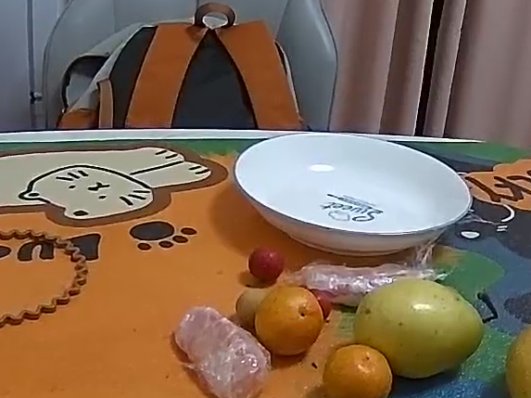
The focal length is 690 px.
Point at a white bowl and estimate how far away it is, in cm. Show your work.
Pixel: (348, 194)
Edge pixels: (235, 180), (468, 209)
Apparent size = sqrt((468 - 235)^2 + (209 - 180)^2) = 235 px
Real size: about 20.0 cm
Depth = focal length * real size / apparent size = 690 * 20.0 / 235 = 58.7 cm
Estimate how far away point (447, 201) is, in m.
0.61
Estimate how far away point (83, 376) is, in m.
0.39
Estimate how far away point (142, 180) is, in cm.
64.1
